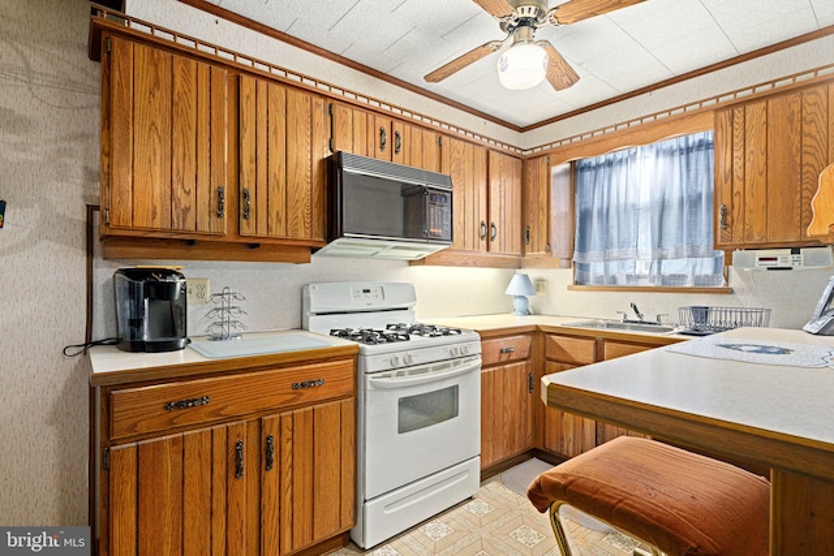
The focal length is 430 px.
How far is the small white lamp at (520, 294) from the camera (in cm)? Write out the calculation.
Edge pixels: (519, 272), (519, 316)
Real span: about 34.4 cm
Span in the image = 316 - 272 = 44 px
Depth = focal length * real span / span in the image = 430 * 34.4 / 44 = 336.2 cm
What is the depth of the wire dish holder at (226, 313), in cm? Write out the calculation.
Edge pixels: (226, 286), (226, 339)
Real span: about 27.6 cm
Span in the image = 339 - 286 = 53 px
Depth = focal length * real span / span in the image = 430 * 27.6 / 53 = 223.9 cm
